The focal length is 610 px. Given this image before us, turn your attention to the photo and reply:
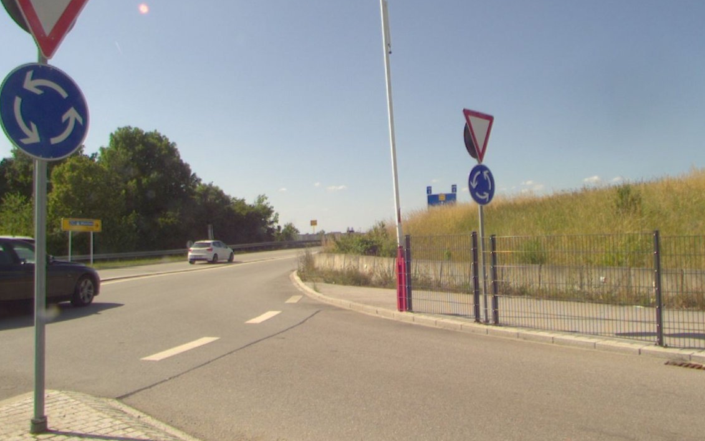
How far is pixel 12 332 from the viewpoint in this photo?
9.18 m

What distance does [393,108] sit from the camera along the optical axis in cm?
1084

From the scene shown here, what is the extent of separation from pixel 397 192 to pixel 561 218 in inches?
432

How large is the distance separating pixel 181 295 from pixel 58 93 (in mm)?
11306

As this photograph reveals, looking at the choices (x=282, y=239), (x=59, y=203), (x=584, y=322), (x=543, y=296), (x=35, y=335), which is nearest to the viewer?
(x=35, y=335)

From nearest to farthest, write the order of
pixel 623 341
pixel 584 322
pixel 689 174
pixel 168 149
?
1. pixel 623 341
2. pixel 584 322
3. pixel 689 174
4. pixel 168 149

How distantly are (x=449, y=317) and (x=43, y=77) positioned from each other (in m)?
7.27

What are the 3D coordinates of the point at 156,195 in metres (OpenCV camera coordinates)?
(-20.43, -2.49, 63.72)

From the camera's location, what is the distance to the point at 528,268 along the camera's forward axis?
1420 cm

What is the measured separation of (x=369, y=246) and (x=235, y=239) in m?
47.4

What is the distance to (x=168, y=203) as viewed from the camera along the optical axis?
66120mm

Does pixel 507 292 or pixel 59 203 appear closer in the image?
pixel 507 292

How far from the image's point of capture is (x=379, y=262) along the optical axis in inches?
724

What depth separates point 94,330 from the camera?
9.26m

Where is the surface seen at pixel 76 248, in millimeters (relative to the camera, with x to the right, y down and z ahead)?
(-21068, 2078, 46914)

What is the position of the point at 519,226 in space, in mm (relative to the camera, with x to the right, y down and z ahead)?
(5459, 194, 19964)

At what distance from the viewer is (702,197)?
56.0ft

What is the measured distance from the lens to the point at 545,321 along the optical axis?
981cm

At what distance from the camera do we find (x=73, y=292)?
40.5 feet

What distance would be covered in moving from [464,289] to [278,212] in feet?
197

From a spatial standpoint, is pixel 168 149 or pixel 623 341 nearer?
pixel 623 341

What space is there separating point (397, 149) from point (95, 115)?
7.16 metres

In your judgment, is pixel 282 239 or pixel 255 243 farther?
pixel 282 239
